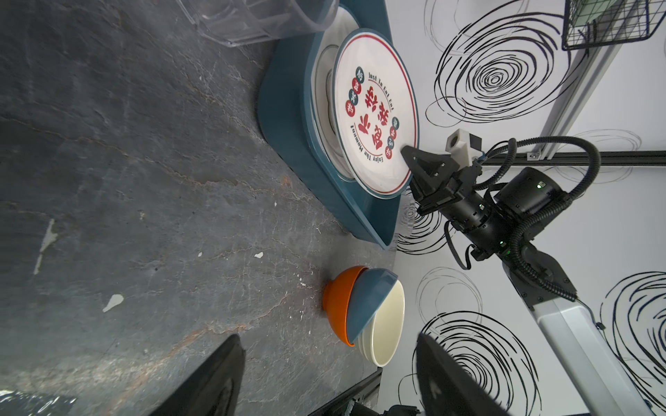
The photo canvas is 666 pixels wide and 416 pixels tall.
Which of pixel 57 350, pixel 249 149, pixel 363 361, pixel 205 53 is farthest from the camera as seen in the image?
pixel 363 361

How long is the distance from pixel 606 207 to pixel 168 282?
1.05m

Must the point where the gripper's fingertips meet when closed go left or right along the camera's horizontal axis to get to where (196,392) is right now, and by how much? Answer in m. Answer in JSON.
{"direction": "left", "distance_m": 0.036}

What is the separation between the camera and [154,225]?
0.16m

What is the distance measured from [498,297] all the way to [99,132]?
904 mm

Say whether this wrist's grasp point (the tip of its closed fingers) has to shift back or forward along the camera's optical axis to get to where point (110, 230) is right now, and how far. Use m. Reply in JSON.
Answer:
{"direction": "forward", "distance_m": 0.042}

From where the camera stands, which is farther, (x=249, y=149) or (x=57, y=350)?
(x=249, y=149)

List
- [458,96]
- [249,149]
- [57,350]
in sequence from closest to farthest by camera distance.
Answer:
1. [57,350]
2. [249,149]
3. [458,96]

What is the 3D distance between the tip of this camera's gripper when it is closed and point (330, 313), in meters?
0.27

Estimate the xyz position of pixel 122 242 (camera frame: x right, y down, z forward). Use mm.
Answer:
(-127, 18, 142)

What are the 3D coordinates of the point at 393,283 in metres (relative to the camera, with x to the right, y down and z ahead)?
(0.088, 0.094, 0.324)

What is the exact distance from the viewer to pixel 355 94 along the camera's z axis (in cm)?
29.4

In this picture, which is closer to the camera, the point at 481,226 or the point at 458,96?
the point at 481,226

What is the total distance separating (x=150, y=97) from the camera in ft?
0.49

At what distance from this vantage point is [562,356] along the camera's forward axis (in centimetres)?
31.2

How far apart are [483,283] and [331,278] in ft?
1.96

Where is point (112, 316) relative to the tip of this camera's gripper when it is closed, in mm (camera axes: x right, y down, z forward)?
(-131, 8, 46)

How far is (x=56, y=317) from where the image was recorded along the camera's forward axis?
12.0 cm

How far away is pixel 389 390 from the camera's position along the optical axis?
0.73 metres

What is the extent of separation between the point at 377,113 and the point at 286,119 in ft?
0.62

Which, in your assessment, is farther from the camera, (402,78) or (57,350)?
(402,78)

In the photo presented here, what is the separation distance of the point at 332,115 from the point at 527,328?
796 mm

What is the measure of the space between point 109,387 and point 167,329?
0.04 metres

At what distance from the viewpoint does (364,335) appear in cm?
30.6

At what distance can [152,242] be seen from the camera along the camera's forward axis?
6.12 inches

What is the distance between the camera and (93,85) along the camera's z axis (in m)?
0.12

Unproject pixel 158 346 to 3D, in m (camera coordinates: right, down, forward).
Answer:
(-0.121, 0.089, 0.164)
